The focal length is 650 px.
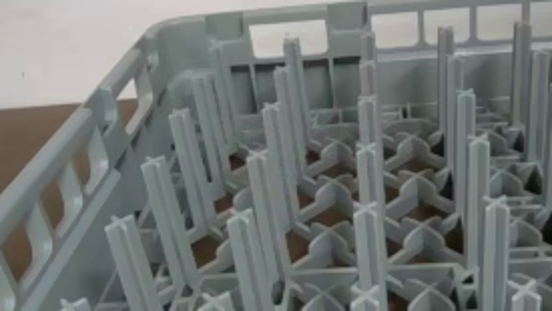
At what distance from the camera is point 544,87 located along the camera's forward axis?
1.462 feet

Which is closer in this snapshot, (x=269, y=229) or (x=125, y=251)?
(x=125, y=251)

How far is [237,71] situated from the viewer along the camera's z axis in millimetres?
534

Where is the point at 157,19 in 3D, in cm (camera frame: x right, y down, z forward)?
(-10.9, -12.9, 62.8)

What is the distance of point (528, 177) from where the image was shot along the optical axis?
43.4cm

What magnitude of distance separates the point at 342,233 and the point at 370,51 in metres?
0.17

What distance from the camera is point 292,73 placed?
1.588ft

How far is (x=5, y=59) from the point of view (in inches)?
26.22

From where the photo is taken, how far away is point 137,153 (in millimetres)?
426

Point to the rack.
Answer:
[506,261]

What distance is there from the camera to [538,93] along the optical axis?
448 mm

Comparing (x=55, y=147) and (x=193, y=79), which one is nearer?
(x=55, y=147)

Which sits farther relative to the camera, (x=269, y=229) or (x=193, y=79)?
(x=193, y=79)

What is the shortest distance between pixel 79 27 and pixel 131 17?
5.3 cm

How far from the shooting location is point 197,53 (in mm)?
525

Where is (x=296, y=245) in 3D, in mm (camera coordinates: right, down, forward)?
(14, 57, 414)

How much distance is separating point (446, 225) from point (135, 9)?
372 mm

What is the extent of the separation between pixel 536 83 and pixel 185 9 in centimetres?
32.8
